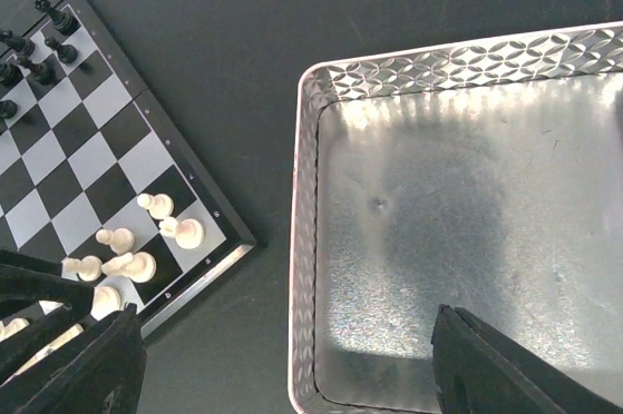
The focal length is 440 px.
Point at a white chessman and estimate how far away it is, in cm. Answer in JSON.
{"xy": [188, 233], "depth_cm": 25.7}
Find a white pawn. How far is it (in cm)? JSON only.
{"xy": [119, 238], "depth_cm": 26.7}
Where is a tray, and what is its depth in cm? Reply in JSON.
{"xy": [466, 169], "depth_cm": 23.3}
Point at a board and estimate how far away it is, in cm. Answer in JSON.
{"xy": [90, 141], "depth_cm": 30.7}
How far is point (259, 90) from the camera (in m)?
0.292
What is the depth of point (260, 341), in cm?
24.5
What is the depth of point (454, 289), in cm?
22.0
